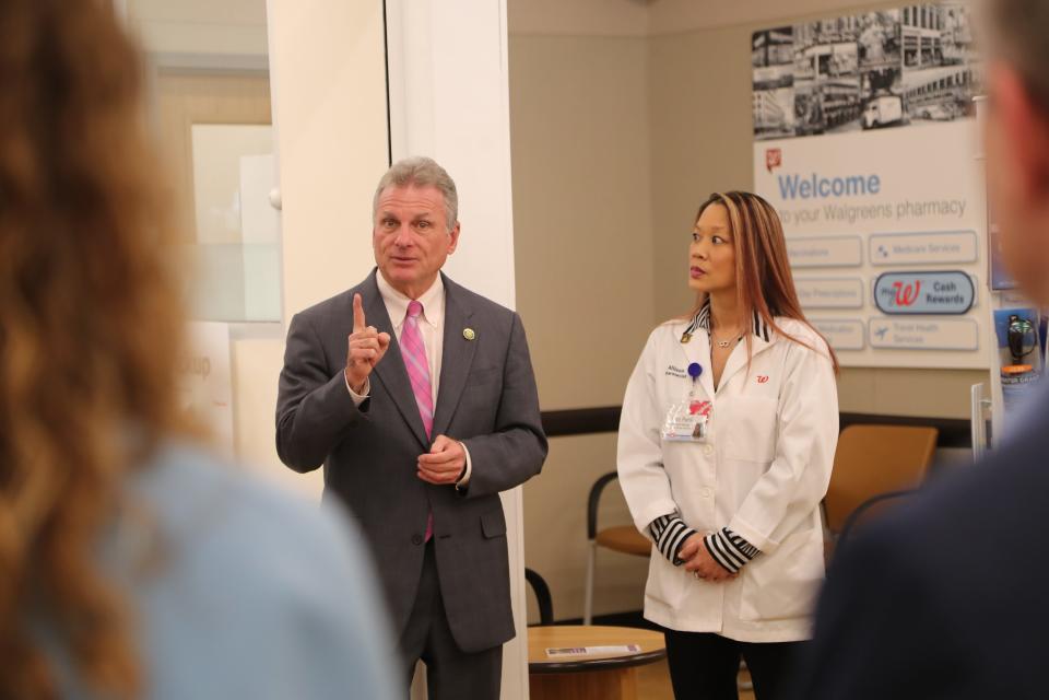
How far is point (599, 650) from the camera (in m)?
4.203
